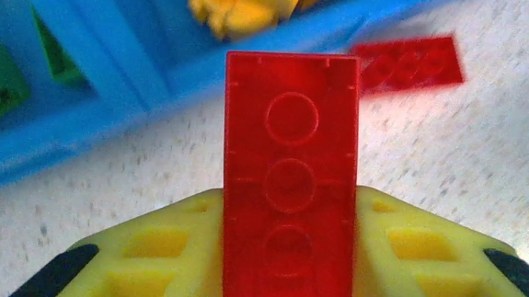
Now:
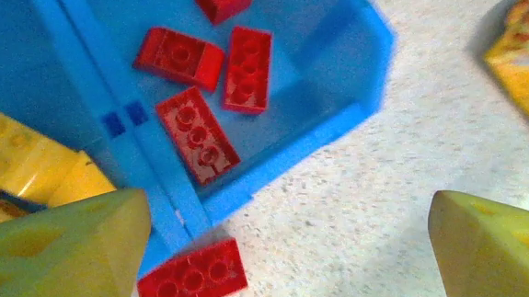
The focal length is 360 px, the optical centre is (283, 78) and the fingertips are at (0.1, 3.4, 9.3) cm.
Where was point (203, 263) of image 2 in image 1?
[418, 51]
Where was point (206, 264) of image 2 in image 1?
[423, 52]
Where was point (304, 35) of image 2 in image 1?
out of view
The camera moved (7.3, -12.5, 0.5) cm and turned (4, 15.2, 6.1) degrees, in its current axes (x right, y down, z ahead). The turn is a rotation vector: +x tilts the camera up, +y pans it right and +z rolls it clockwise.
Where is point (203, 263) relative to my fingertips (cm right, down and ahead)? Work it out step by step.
Same point in image 1: (418, 51)
Lens distortion: small
Without the rotation = (418, 51) rotated by (-4, -15.2, -6.1) degrees = (315, 69)
Parallax in y = 69 - 263 = -194 px
Pixels from centre = 69 - 78 = -9 px
Depth = (focal length * move down - pixels from centre * move ahead) / parallax = (360 * (-12.5) - (-9) * 0.5) / (-194) = (-4500 - (-4.5)) / (-194) = -4495.5 / (-194) = 23.2 cm
Right of the camera = (x - centre x) * depth / focal length = (203 - 283) * 23.2 / 360 = -5.2 cm
Down from the camera = (y - centre y) * depth / focal length = (263 - 78) * 23.2 / 360 = 11.9 cm
From the fingertips = (right, down, depth) - fingertips = (-5.2, 11.9, 23.2) - (0.1, 3.4, 9.3) = (-5.3, 8.5, 13.9) cm
Between the fingers? no
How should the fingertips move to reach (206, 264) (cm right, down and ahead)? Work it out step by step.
Same point in image 1: (423, 52)
Lens distortion: small
Without the rotation = (423, 52) rotated by (-4, -15.2, -6.1) degrees = (319, 69)
Parallax in y = 69 - 264 = -195 px
Pixels from centre = 69 - 78 = -9 px
Depth = (focal length * move down - pixels from centre * move ahead) / parallax = (360 * (-12.5) - (-9) * 0.5) / (-195) = (-4500 - (-4.5)) / (-195) = -4495.5 / (-195) = 23.1 cm
Right of the camera ≈ -5.0 cm
Down from the camera ≈ 12.1 cm
From the fingertips = (right, down, depth) - fingertips = (-5.0, 12.1, 23.1) - (0.1, 3.4, 9.3) = (-5.1, 8.7, 13.8) cm
Between the fingers? no
